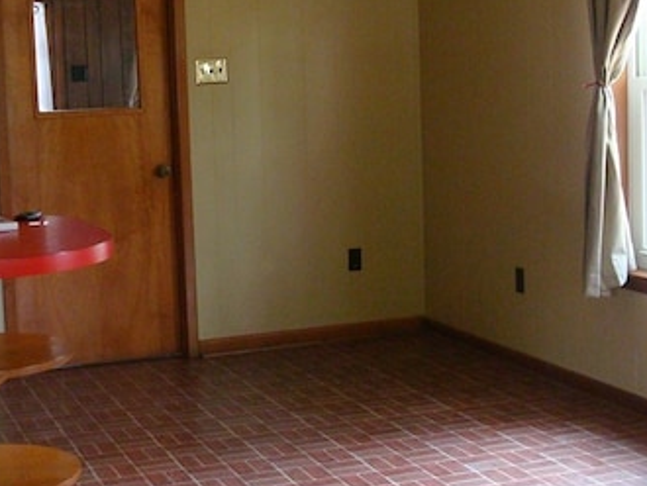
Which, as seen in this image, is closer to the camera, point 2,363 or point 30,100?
point 2,363

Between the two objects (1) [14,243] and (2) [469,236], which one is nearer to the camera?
(1) [14,243]

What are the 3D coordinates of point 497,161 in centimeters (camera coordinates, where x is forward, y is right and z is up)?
(587, 78, 37)

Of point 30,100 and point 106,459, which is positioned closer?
point 106,459

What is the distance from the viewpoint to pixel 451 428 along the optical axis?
4946mm

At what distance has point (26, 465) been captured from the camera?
133 inches

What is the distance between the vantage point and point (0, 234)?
3.10m

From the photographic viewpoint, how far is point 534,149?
5586 mm

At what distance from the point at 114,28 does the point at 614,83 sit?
230 cm

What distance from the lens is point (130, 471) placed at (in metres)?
4.48

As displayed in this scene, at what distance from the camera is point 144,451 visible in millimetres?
4703

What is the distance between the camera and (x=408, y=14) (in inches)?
252

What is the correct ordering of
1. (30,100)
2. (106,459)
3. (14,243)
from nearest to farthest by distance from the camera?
1. (14,243)
2. (106,459)
3. (30,100)

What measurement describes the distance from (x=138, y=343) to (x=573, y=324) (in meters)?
2.03

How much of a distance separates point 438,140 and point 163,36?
1440mm

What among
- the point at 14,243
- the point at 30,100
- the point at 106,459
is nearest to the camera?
the point at 14,243

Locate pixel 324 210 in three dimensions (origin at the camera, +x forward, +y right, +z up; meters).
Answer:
(6.35, 0.00, 0.16)

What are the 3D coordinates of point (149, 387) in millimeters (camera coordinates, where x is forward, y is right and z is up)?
(5616, -758, -629)

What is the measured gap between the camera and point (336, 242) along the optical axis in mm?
6395

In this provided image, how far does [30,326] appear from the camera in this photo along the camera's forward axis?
5888 mm

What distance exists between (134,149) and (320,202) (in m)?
0.97

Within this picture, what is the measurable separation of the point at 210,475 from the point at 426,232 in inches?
97.2

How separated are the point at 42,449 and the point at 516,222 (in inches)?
113
